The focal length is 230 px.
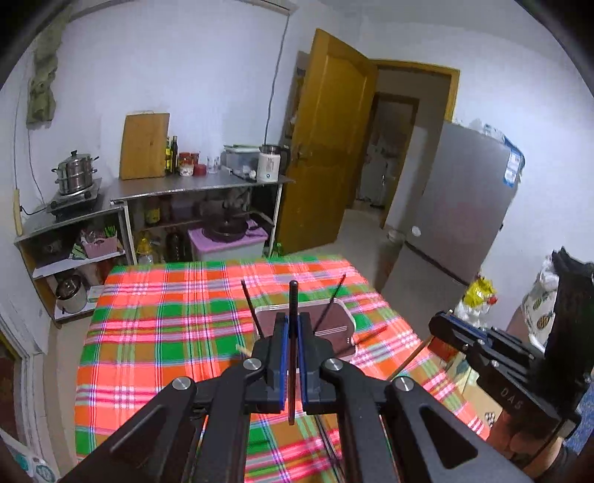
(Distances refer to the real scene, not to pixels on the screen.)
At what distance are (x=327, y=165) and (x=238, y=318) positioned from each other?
65.47 inches

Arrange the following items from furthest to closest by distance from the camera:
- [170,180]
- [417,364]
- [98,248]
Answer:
[170,180]
[98,248]
[417,364]

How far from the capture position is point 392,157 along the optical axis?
346.4 cm

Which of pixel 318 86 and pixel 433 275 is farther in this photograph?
pixel 318 86

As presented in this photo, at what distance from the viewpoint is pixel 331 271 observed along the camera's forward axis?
2.311 feet

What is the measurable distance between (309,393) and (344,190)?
2.214 metres

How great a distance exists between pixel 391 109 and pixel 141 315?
12.623 feet

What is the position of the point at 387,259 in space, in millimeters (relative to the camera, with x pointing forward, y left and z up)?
(2381, -1023, 4)

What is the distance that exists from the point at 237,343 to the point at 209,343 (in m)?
0.054

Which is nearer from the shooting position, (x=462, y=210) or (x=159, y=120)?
(x=462, y=210)

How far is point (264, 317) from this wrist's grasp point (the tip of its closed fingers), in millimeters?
210

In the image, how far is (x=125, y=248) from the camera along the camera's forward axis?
1.011m

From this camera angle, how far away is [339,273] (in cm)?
69.9

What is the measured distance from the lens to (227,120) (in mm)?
1398

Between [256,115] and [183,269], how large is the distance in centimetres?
148.8

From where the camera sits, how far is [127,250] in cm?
102.5

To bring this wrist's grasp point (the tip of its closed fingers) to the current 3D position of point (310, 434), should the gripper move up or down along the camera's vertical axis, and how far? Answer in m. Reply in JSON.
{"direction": "down", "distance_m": 0.246}

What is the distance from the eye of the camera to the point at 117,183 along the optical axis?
104.8 cm

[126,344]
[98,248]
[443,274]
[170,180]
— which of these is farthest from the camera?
[170,180]

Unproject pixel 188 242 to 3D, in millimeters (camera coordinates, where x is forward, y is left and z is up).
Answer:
(1558, 783, 126)

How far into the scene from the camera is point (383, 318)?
0.538m

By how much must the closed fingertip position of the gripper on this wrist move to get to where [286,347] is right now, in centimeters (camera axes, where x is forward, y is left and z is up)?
(-3.9, 0.3, -0.2)

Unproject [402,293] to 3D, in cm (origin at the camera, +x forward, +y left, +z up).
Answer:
(131.9, -68.4, -21.1)

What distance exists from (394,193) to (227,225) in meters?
2.432

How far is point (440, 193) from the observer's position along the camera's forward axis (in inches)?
39.88

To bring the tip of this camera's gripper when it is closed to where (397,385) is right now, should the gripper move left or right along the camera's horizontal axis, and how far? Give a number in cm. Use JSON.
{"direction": "right", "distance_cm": 3.5}

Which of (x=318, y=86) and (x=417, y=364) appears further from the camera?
(x=318, y=86)
